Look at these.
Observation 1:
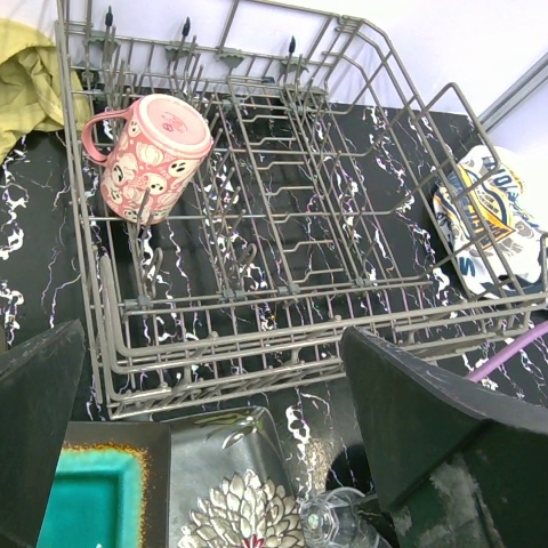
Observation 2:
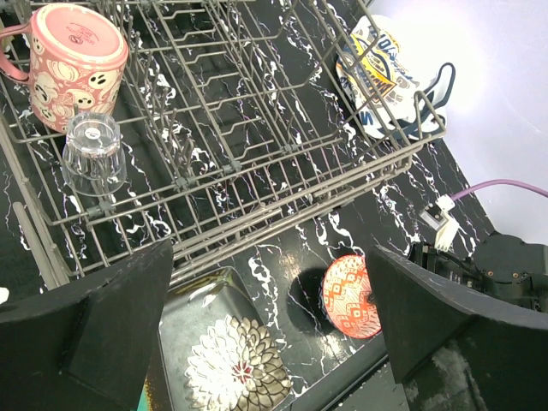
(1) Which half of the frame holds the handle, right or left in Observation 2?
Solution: left
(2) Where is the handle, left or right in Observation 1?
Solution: left
